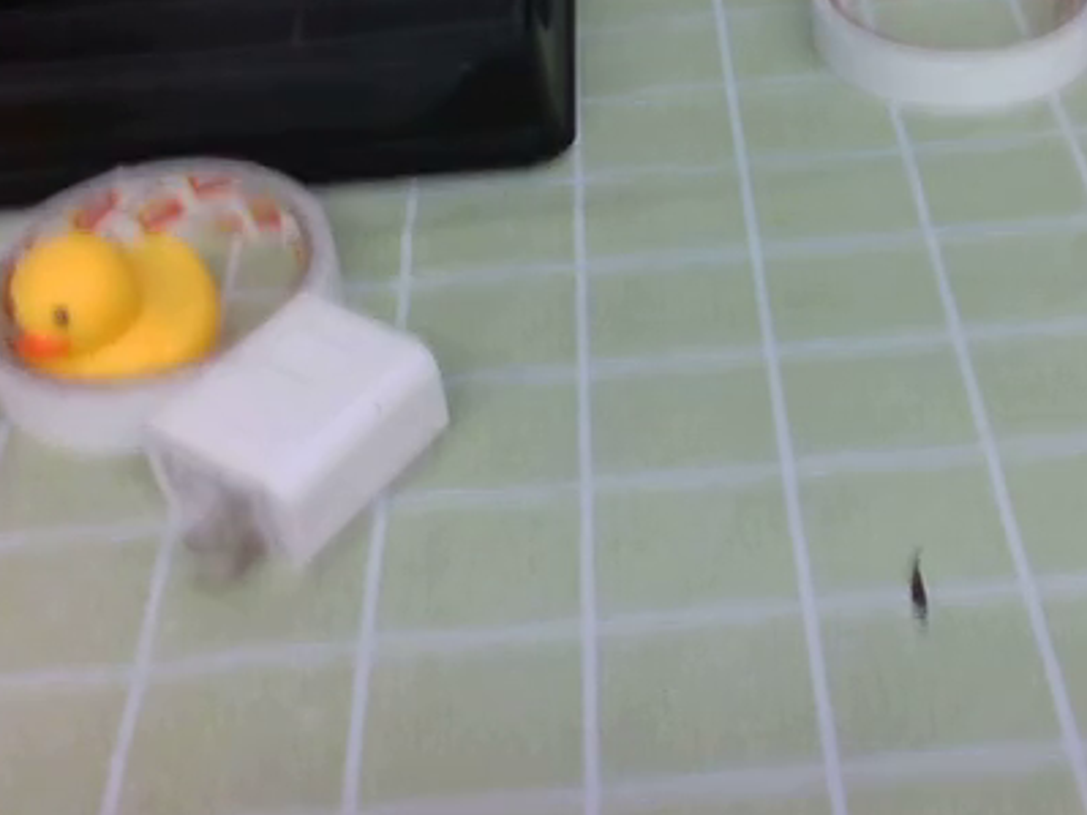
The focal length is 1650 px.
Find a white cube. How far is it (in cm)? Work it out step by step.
Pixel: (325, 402)
Edges: (189, 528), (400, 330)
Size in pixels = √((400 - 189)² + (528 - 330)²) = 289 px
Physical size ≈ 6.5 cm
Distance = focal length · physical size / size in pixels = 1650 · 6.5 / 289 = 37.1 cm
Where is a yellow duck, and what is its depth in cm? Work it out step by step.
Pixel: (107, 312)
Edges: (114, 241), (114, 380)
Size in pixels = 380 - 241 = 139 px
Physical size ≈ 3.4 cm
Distance = focal length · physical size / size in pixels = 1650 · 3.4 / 139 = 40.4 cm
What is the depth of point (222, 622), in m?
0.367
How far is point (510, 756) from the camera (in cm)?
33.9
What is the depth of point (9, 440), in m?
0.411
